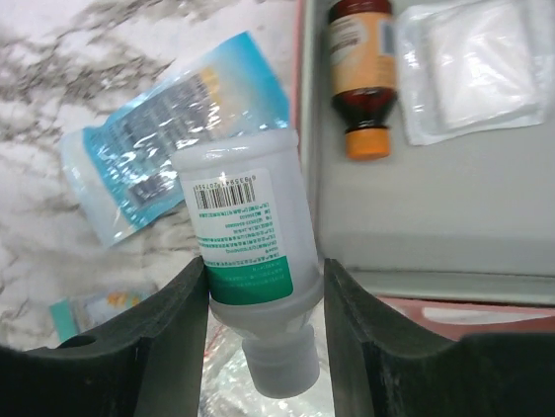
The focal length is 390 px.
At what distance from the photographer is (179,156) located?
0.126m

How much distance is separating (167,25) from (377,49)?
0.560 feet

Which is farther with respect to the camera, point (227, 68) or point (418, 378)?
point (227, 68)

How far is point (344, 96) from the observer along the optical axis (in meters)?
0.245

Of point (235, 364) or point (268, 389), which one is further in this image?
point (235, 364)

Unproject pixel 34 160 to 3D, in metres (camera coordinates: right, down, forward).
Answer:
(-0.198, -0.039, 0.318)

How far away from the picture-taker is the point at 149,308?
0.097 m

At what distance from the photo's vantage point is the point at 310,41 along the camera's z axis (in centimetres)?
21.4

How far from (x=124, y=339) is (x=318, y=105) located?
0.240 metres

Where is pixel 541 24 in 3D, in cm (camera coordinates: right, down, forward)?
(18.9, -13.1, 27.3)

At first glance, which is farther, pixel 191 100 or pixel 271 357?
pixel 191 100

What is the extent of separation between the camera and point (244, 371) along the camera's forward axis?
28.7 cm

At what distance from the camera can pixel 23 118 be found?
32.0cm

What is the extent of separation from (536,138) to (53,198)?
1.217 ft

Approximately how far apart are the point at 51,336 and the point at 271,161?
28.6 cm

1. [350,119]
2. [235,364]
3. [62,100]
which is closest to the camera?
[350,119]

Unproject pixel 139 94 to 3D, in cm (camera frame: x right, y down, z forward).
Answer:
(-10.8, -9.0, 30.8)

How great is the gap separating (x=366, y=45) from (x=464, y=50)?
0.074 meters

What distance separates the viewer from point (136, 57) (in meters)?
0.311

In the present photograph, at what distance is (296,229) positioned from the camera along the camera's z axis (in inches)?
5.17

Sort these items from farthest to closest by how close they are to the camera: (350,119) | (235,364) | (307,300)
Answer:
(235,364) → (350,119) → (307,300)

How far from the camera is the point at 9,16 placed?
325mm

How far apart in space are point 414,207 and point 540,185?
0.089m
